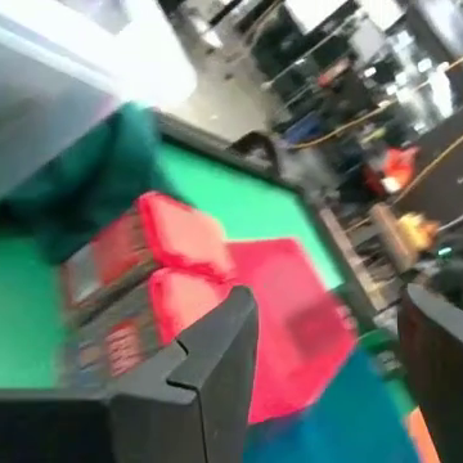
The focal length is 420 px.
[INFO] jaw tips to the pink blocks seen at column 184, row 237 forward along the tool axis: 0.147 m
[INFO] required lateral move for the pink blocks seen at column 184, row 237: left
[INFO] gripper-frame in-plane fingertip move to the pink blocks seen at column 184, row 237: left 0.075 m and down 0.034 m
